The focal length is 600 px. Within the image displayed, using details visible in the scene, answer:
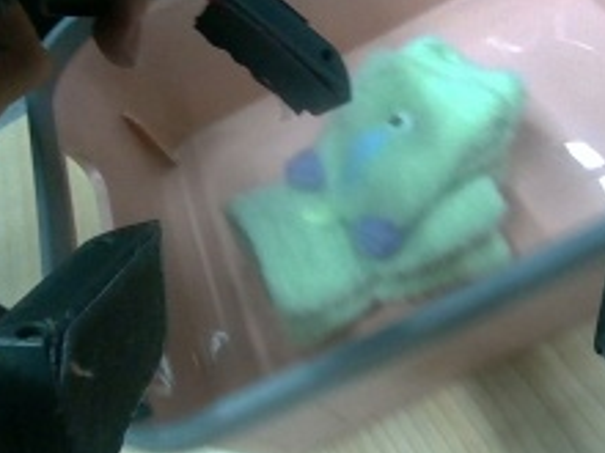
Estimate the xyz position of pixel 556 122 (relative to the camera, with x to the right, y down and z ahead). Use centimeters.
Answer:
(10.7, -4.4, 24.8)

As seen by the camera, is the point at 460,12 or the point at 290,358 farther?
the point at 460,12

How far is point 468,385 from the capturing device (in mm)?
211

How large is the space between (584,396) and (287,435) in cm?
10.0

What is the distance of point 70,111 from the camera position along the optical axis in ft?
0.83

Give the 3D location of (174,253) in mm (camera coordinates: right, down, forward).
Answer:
(-58, 13, 275)

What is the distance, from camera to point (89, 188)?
25.9 cm

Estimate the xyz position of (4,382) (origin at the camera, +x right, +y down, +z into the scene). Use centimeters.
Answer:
(-3.2, 1.7, 6.5)

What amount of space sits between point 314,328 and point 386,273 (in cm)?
3.4

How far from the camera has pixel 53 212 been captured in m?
0.20

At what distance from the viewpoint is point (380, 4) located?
0.29 metres

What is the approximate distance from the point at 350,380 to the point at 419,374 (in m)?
0.05

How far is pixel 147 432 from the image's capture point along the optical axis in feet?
0.49

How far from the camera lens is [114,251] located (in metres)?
0.09

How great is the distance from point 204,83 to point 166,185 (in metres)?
0.05

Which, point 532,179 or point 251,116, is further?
point 251,116

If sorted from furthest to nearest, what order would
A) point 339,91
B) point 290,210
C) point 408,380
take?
point 290,210, point 408,380, point 339,91

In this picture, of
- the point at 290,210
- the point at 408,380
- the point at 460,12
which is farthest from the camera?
the point at 460,12

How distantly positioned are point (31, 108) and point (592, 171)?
0.732 ft

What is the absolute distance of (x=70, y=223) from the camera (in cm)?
20.5

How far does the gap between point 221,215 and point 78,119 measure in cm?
7.5

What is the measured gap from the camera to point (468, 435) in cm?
20.4
